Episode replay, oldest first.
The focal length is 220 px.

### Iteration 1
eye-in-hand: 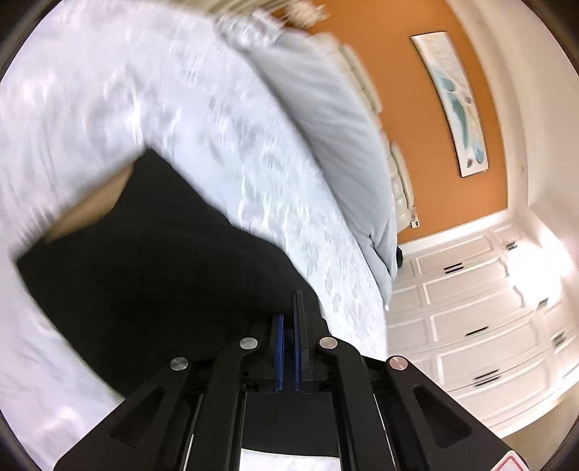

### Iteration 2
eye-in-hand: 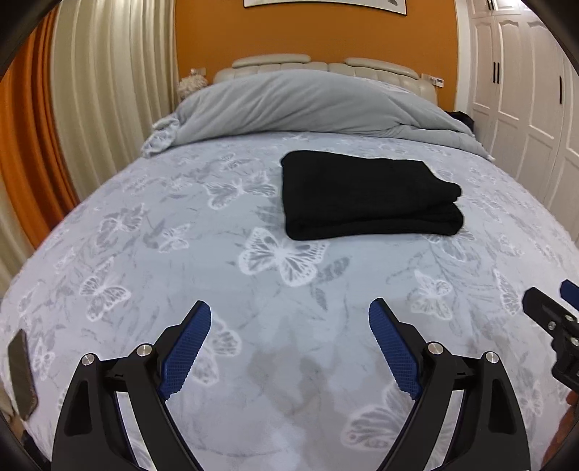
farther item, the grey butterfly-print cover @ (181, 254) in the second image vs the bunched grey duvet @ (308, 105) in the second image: the bunched grey duvet
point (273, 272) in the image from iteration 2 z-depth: 0.26 m
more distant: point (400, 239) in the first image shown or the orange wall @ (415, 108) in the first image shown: point (400, 239) in the first image shown
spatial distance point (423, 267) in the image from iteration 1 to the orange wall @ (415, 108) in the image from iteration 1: 1.57 m
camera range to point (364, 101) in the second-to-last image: 1.34 m
